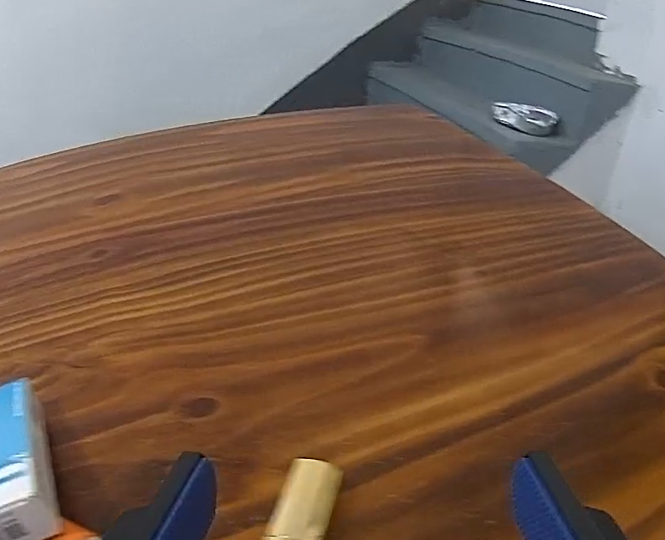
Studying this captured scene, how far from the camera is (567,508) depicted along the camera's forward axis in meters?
0.08

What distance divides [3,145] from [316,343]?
5.913 ft

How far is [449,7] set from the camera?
1.92 metres

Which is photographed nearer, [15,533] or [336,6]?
[15,533]

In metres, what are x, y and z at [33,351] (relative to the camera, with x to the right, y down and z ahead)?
(-0.202, 0.050, 0.301)

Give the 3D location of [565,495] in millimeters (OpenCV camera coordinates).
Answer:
(47, 44, 88)

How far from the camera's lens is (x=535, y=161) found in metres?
1.31

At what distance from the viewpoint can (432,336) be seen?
0.32 meters

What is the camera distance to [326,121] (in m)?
0.70

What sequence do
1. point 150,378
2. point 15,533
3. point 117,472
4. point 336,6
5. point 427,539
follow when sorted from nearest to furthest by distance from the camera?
point 15,533, point 427,539, point 117,472, point 150,378, point 336,6

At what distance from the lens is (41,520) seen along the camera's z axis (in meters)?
0.17

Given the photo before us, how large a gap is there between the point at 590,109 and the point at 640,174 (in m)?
0.25

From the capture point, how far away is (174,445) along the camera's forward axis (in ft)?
0.80

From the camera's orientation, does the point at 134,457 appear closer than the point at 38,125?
Yes

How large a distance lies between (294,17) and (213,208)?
5.120 feet

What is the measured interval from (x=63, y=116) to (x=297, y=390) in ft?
5.76

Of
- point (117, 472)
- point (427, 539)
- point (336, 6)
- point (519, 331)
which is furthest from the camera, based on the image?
point (336, 6)

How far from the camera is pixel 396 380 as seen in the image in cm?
28.8

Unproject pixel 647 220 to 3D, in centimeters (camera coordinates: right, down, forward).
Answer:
(91.8, -16.9, 130.4)

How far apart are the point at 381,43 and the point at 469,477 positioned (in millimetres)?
1976

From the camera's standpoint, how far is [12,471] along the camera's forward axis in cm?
17.4

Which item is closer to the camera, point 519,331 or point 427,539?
point 427,539

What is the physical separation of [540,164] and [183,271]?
47.12 inches
